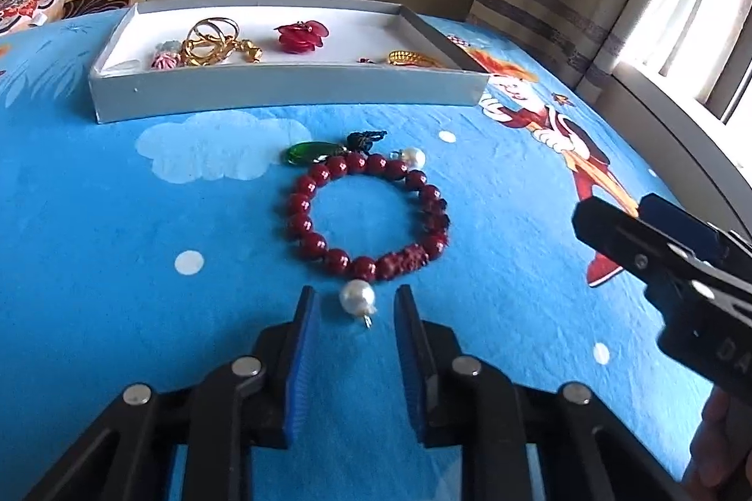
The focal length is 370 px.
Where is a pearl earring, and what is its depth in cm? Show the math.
Position in the image: (357, 297)
Edges: (342, 287), (375, 311)
Size in pixels = √((375 - 342)² + (311 - 287)²) = 41 px
Physical size ≈ 1.6 cm
Depth = focal length × physical size / size in pixels = 370 × 1.6 / 41 = 14.4 cm
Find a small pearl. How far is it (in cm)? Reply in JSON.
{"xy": [412, 157], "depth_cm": 20.1}
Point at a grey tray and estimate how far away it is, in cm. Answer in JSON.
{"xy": [287, 93], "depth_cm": 22.2}
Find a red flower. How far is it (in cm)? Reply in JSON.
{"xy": [299, 35], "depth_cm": 27.1}
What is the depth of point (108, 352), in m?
0.104
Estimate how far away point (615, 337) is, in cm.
15.4
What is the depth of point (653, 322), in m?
0.165
